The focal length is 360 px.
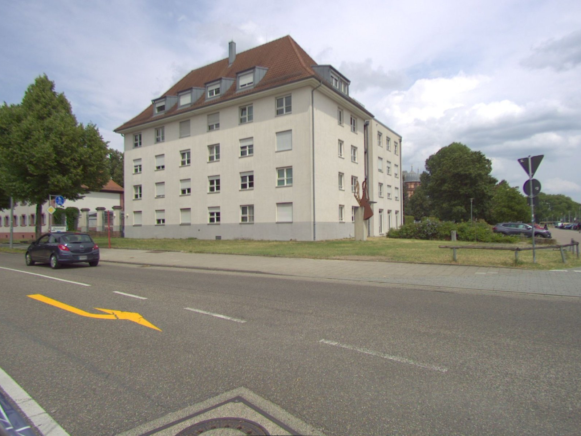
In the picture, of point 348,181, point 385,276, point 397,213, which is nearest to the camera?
point 385,276

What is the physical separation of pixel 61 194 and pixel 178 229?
1237 centimetres

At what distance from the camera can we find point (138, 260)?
17657mm

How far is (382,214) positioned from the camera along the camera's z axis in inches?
1573

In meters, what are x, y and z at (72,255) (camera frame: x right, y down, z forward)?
(-8.07, 1.34, 13.22)

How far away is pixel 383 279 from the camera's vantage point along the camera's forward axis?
408 inches

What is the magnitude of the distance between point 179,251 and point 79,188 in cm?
881

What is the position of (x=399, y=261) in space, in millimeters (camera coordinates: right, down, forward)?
(4166, 1602, 13923)

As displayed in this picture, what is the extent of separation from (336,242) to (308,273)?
47.1 ft

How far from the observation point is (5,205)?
28.4 meters

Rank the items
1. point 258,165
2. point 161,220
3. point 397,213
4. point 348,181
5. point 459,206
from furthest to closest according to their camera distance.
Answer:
point 459,206, point 397,213, point 161,220, point 348,181, point 258,165

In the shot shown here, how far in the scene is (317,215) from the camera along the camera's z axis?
27.1m

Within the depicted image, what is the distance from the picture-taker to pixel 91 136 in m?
23.7

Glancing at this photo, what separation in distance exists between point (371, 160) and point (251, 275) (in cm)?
2826

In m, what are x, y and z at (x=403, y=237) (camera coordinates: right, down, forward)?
(9.87, 1.64, 31.86)

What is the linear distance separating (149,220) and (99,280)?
89.4 ft

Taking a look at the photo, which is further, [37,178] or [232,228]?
[232,228]

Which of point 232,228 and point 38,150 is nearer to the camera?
point 38,150

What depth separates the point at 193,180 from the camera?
33176 millimetres

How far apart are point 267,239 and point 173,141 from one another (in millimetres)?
14463

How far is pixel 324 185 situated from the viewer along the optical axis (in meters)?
28.3

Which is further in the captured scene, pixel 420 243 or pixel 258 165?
pixel 258 165

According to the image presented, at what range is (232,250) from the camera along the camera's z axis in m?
20.9
